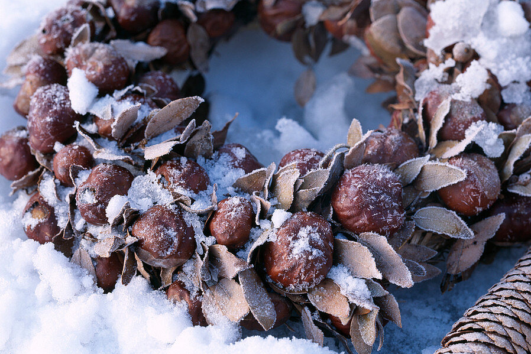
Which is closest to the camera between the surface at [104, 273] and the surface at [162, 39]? the surface at [104, 273]
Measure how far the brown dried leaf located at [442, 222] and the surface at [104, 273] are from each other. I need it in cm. roughly 12.0cm
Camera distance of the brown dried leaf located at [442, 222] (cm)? roughly 28.8cm
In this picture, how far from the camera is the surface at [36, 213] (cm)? roughly 29.0cm
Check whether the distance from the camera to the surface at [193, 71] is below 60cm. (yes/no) yes
